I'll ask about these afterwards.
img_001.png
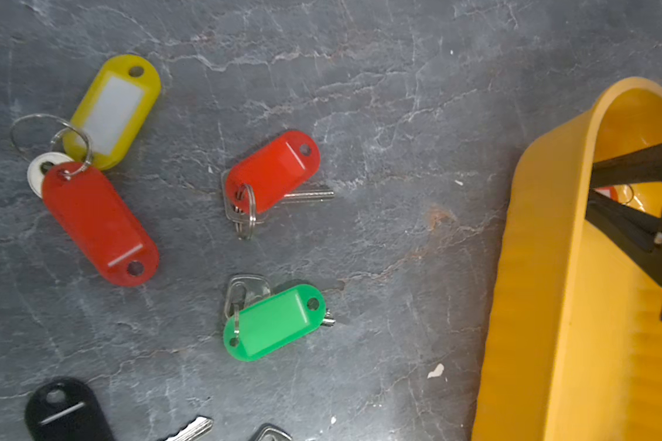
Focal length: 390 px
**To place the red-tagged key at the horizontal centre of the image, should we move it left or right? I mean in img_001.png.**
Right.

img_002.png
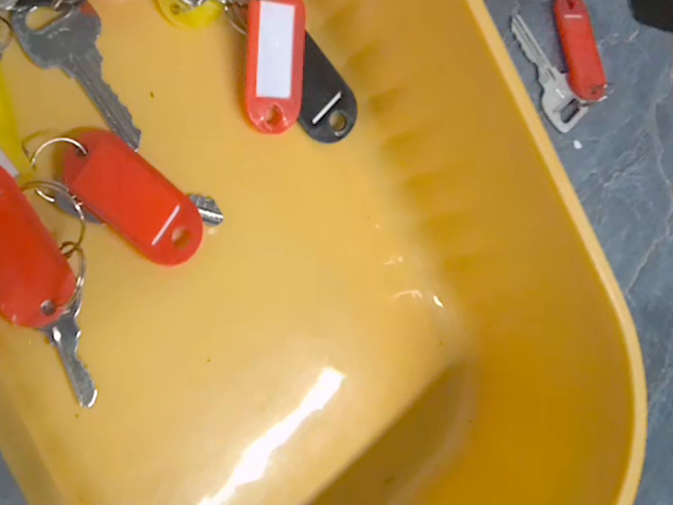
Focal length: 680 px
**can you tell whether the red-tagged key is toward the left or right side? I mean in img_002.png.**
Left.

